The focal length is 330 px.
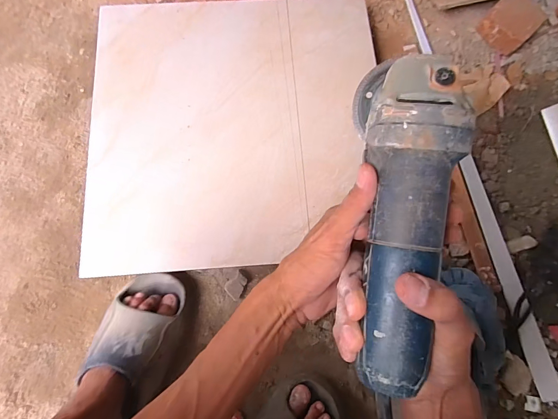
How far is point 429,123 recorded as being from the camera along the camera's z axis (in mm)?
221

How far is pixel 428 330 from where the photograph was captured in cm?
23.0

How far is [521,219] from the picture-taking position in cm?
60.0

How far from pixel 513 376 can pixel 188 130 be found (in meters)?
0.672

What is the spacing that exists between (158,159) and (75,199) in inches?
7.71

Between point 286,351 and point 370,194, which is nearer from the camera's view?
point 370,194

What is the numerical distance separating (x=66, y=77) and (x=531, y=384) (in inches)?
40.58

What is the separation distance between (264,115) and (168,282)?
1.062ft

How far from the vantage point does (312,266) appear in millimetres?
274

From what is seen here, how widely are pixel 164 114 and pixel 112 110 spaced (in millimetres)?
87

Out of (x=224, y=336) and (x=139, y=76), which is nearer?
(x=224, y=336)

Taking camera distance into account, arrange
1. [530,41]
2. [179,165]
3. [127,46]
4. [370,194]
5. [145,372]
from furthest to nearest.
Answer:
1. [530,41]
2. [127,46]
3. [179,165]
4. [145,372]
5. [370,194]

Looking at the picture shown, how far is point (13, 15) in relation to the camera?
726 mm

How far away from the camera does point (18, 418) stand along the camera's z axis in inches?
19.85

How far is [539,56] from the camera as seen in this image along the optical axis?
0.644 metres

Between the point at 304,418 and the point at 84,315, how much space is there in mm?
396

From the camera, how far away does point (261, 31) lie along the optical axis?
0.604 meters

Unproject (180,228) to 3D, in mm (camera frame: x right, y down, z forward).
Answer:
(-154, 30, 513)

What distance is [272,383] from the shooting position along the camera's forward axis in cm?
54.1

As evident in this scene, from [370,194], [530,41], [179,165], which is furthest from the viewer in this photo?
[530,41]

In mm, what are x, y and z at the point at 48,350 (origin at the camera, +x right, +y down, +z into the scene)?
(-374, 229, 531)

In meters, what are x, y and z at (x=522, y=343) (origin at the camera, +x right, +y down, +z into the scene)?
(0.404, 0.223, 0.546)

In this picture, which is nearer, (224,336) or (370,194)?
(370,194)
